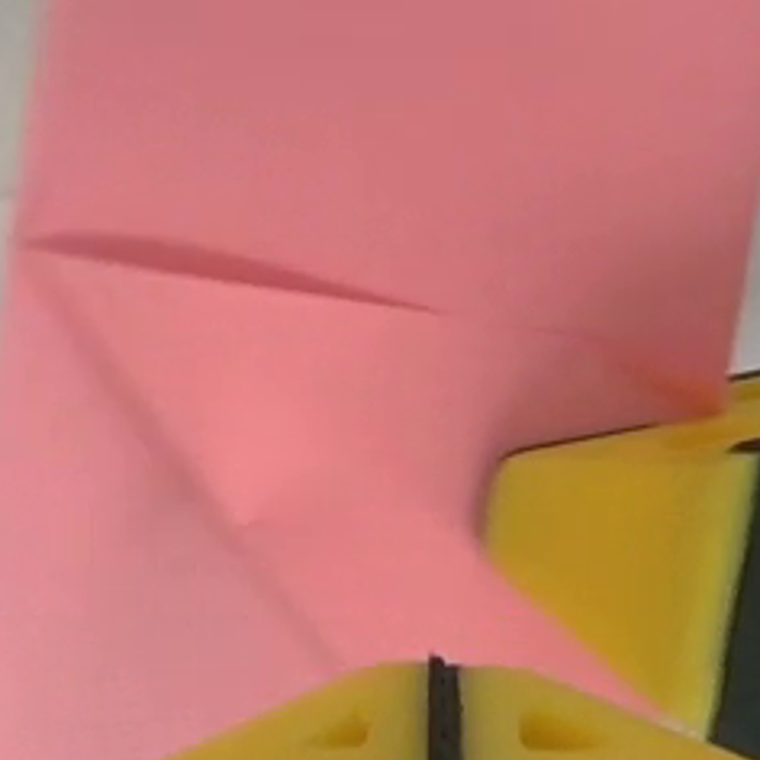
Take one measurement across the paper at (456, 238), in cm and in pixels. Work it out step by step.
Actual size ≈ 10.0 cm
Edge pixels: (23, 178), (738, 277)
Size in the image = √((738 − 23)² + (277 − 178)²) = 722 px
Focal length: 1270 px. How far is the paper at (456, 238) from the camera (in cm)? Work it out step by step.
Depth = focal length × actual size ÷ size in the image = 1270 × 10.0 ÷ 722 = 17.6 cm
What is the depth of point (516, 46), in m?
0.18
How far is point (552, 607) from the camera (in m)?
0.16
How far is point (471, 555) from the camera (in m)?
0.18
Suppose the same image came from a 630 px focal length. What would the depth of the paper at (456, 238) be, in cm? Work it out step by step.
Depth = focal length × actual size ÷ size in the image = 630 × 10.0 ÷ 722 = 8.7 cm
